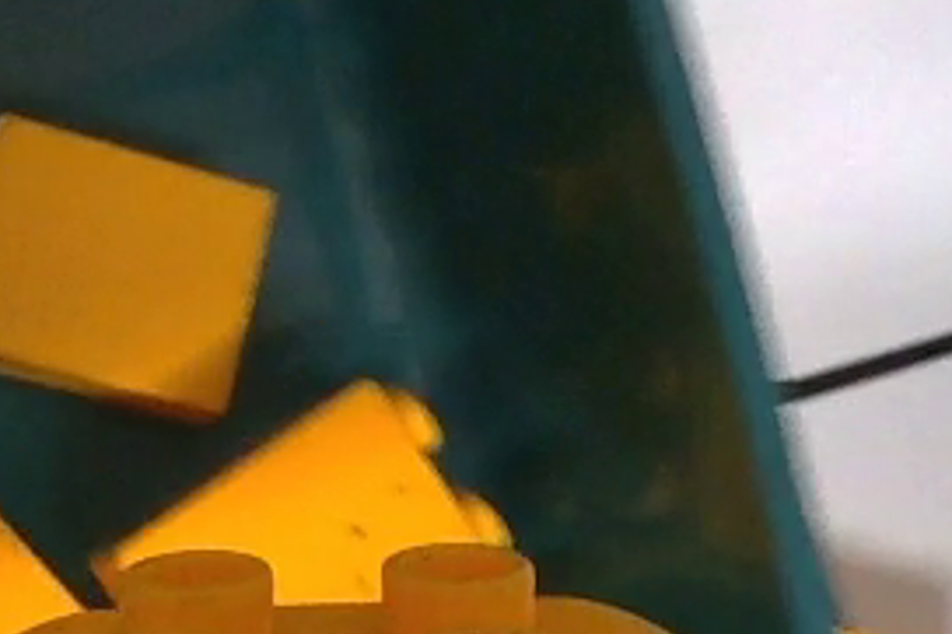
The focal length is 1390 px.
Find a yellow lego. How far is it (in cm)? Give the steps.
Pixel: (106, 271)
Edges: (59, 387), (121, 150)
Apparent size = √((121 - 59)² + (387 - 150)²) = 245 px
Real size ≈ 3.2 cm
Depth = focal length × real size / apparent size = 1390 × 3.2 / 245 = 18.2 cm
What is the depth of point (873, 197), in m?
0.237
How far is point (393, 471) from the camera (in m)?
0.170
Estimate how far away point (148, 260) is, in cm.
18.3
